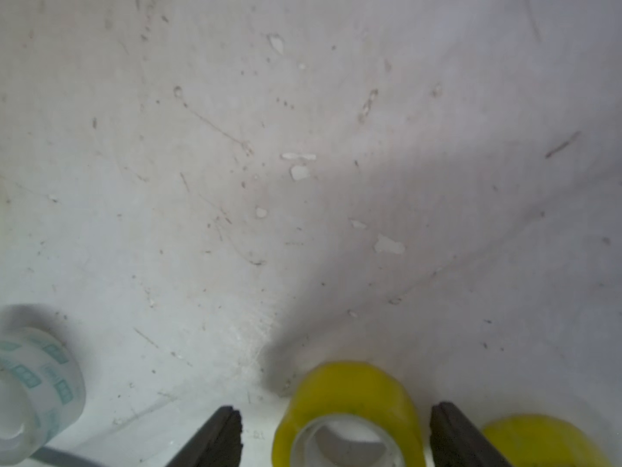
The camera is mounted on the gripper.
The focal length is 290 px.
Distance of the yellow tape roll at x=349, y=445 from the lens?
~10.6cm
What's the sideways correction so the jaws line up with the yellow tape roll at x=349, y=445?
right by 0.5cm
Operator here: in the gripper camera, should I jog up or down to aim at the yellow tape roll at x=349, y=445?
down
